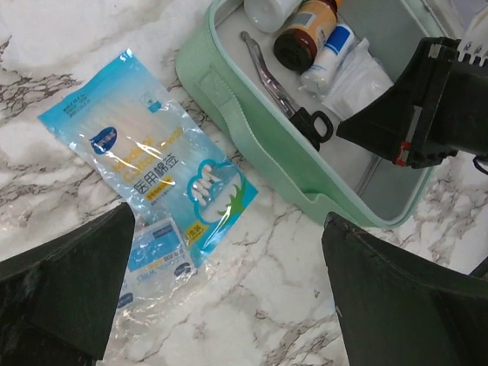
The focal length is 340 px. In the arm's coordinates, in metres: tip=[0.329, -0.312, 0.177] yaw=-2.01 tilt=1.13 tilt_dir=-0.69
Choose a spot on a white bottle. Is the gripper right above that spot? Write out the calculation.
White bottle: pixel (315, 80)
Where the gripper would land: (147, 230)
Gap right in the picture ~ 0.157 m
Gap up in the picture ~ 0.153 m
Picture right, in the arm's axes = (cos(yaw), sin(yaw)) = (cos(-2.01), sin(-2.01)) = (-0.425, -0.905)
Picture up, in the arm's axes = (-sin(yaw), cos(yaw)) = (0.905, -0.425)
Move = gap right * picture right + gap up * picture up = 0.157 * (-0.425, -0.905) + 0.153 * (0.905, -0.425) = (0.072, -0.207) m
Target = tip + move = (0.329, -0.312) + (0.072, -0.207) = (0.401, -0.519) m
Length of the move = sqrt(0.072**2 + (-0.207)**2) = 0.219 m
Lined up (within 0.02 m)? 0.219 >= 0.02, so no
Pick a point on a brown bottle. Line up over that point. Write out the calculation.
Brown bottle: pixel (300, 42)
Where the gripper would land: (147, 230)
Gap right in the picture ~ 0.127 m
Gap up in the picture ~ 0.180 m
Picture right, in the arm's axes = (cos(yaw), sin(yaw)) = (cos(-2.01), sin(-2.01)) = (-0.425, -0.905)
Picture up, in the arm's axes = (-sin(yaw), cos(yaw)) = (0.905, -0.425)
Move = gap right * picture right + gap up * picture up = 0.127 * (-0.425, -0.905) + 0.180 * (0.905, -0.425) = (0.109, -0.191) m
Target = tip + move = (0.329, -0.312) + (0.109, -0.191) = (0.438, -0.503) m
Length of the move = sqrt(0.109**2 + (-0.191)**2) = 0.220 m
Lined up before moving (within 0.02 m)? 0.220 >= 0.02, so no
